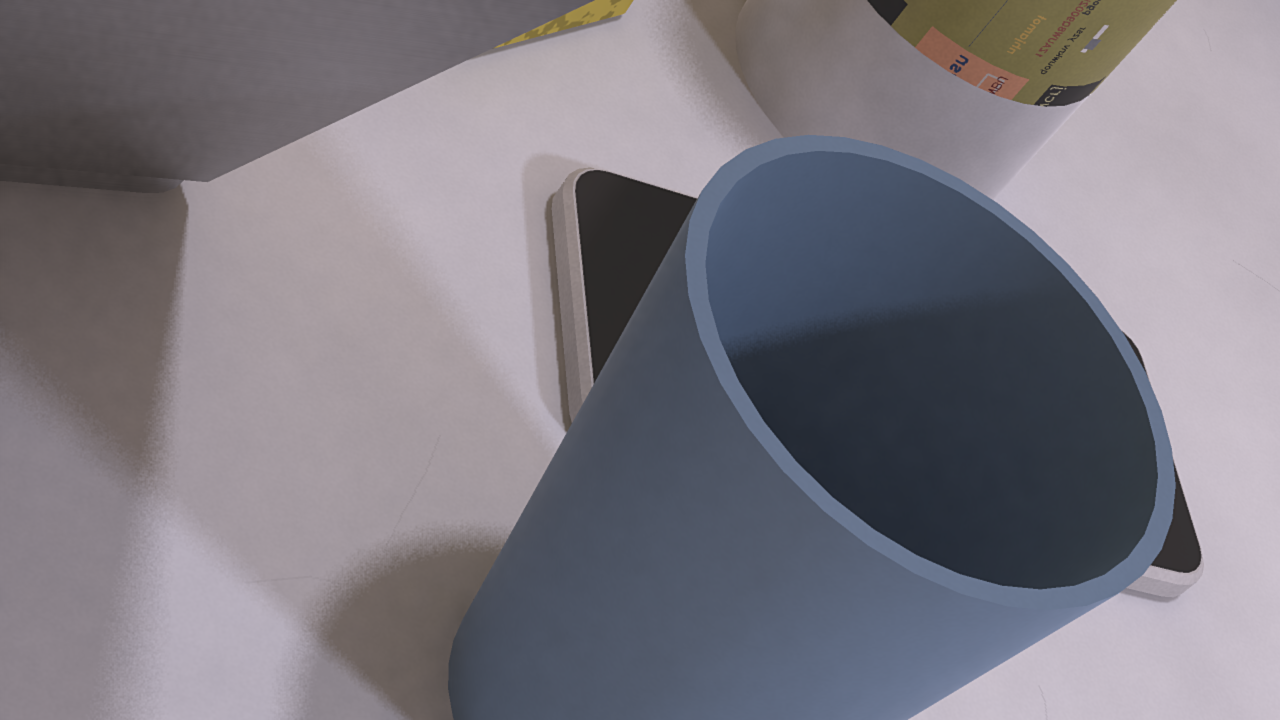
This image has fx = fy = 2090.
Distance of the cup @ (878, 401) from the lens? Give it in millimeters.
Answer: about 332 mm
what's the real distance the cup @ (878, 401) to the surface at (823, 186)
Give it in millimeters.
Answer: about 43 mm
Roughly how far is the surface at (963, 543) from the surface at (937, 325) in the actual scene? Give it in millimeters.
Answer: about 34 mm
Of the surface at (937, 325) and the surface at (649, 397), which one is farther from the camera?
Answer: the surface at (937, 325)
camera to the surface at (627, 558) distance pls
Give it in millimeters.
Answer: about 284 mm
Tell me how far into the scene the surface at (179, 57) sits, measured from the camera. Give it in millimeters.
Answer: about 286 mm
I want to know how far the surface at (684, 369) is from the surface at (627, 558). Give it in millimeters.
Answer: about 32 mm
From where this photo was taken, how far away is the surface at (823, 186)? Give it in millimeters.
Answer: about 305 mm
